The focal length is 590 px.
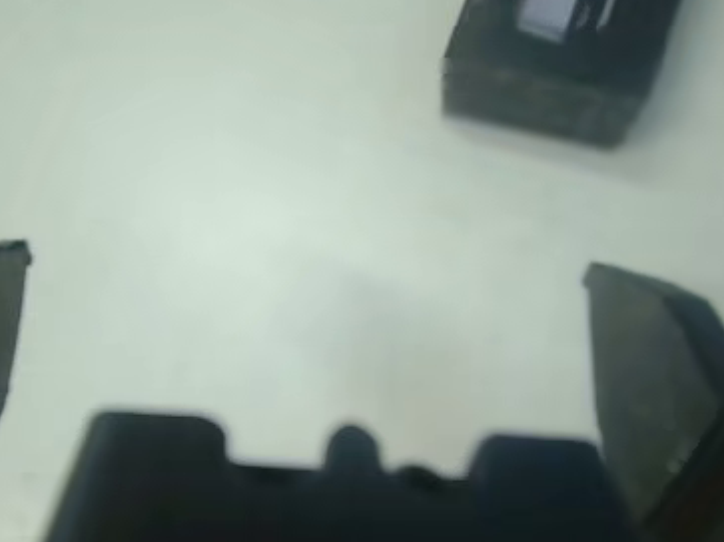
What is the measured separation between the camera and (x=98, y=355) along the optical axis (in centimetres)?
18.7

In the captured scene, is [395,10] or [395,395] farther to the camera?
[395,10]

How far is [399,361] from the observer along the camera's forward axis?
0.172 metres

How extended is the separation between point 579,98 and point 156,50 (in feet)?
0.504

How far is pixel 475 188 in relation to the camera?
0.616ft

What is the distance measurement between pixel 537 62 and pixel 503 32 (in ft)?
0.045

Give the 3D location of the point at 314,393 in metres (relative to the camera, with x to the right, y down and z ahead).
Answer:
(-0.014, 0.037, 0.172)

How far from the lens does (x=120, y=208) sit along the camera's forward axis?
20.5cm

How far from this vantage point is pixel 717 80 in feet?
0.615

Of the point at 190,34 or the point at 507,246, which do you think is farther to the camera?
the point at 190,34

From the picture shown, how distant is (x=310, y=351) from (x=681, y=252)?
0.351 feet

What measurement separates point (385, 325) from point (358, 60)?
9.6 cm

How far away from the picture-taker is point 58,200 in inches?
8.31

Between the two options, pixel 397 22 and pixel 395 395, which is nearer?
pixel 395 395

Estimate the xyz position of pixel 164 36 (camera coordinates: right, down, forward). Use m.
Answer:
(-0.077, -0.091, 0.229)

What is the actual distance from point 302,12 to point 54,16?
0.108 m

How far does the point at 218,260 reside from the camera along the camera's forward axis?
0.631 ft

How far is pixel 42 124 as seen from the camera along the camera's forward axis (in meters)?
0.224

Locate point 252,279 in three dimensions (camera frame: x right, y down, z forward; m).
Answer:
(-0.036, 0.003, 0.188)

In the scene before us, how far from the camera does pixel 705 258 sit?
0.170m
